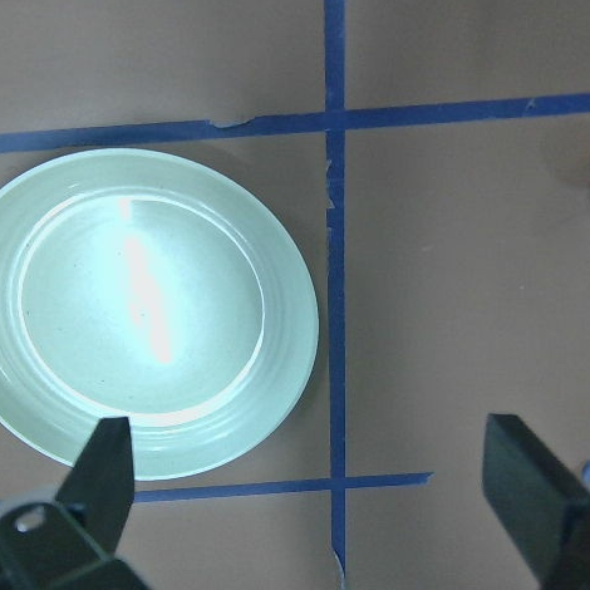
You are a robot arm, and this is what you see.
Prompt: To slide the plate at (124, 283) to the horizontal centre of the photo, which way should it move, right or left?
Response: right

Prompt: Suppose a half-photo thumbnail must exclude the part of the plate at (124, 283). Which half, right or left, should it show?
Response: right

